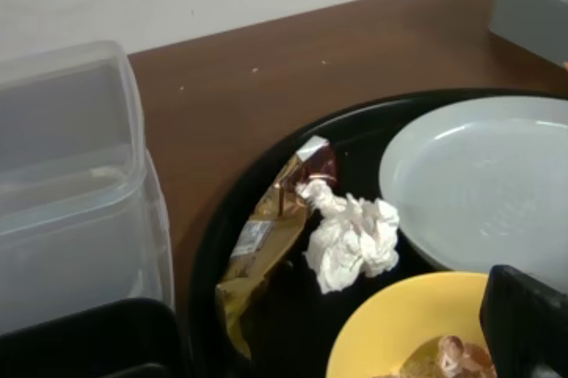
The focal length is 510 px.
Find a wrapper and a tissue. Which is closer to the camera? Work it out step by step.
Wrapper: at (270, 232), depth ≈ 30.2 cm
Tissue: at (353, 237), depth ≈ 27.2 cm
Comparison: 27.2 < 30.2
Answer: tissue
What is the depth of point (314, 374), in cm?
24.5
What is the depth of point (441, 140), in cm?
37.3
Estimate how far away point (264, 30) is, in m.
0.620
